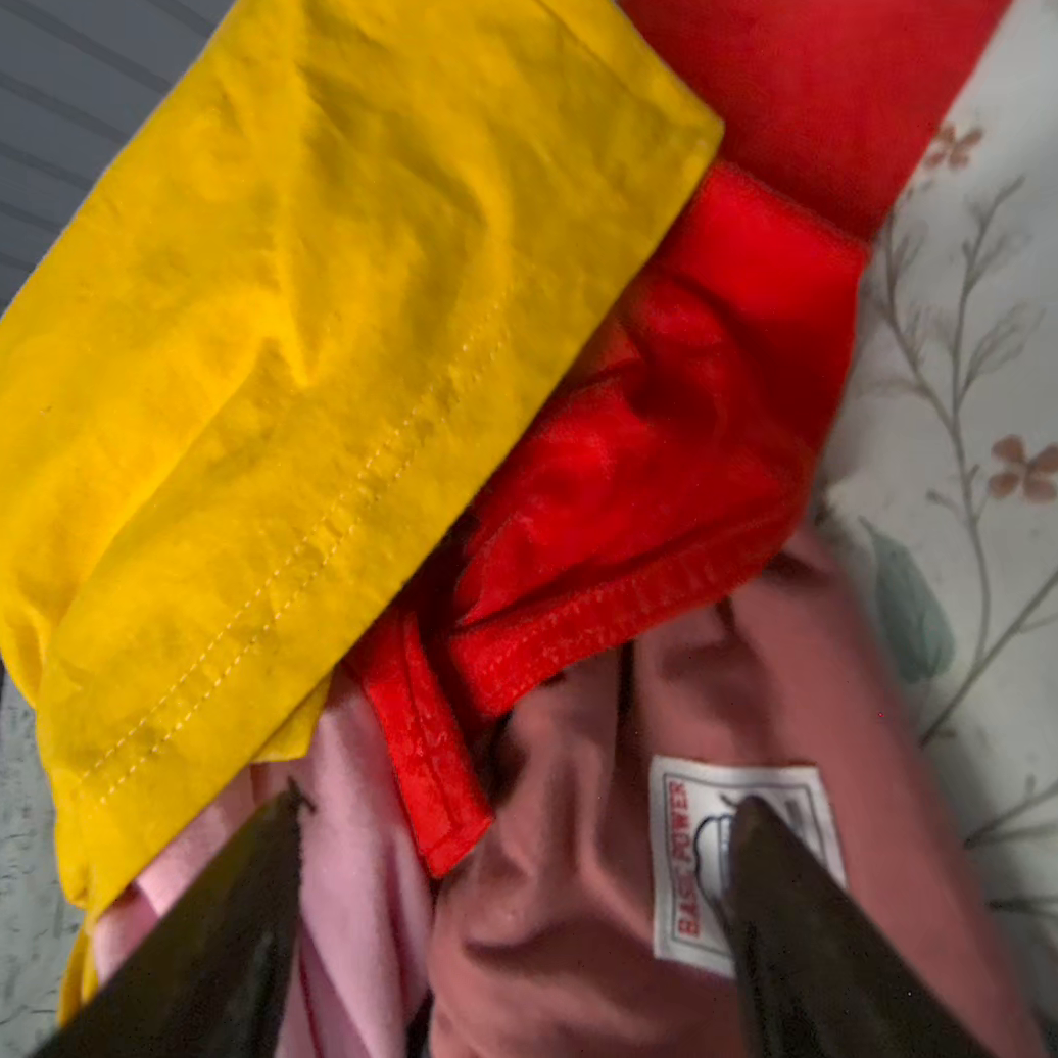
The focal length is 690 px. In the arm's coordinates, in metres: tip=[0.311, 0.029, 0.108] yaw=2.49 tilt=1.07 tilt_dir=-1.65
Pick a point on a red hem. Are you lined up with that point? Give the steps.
Red hem: pixel (418, 755)
Spot straight below the gripper: (775, 789)
Gap right in the picture ~ -0.052 m
Gap up in the picture ~ 0.007 m
Picture right, in the arm's axes = (cos(yaw), sin(yaw)) = (cos(2.49), sin(2.49)) = (-0.795, 0.606)
Picture up, in the arm's axes = (-sin(yaw), cos(yaw)) = (-0.606, -0.795)
Move = gap right * picture right + gap up * picture up = -0.052 * (-0.795, 0.606) + 0.007 * (-0.606, -0.795) = (0.037, -0.037) m
New position = tip + move = (0.311, 0.029) + (0.037, -0.037) = (0.348, -0.008) m
Distance to move = sqrt(0.037**2 + (-0.037)**2) = 0.052 m
Lined up (within 0.02 m)? 0.052 >= 0.02, so no
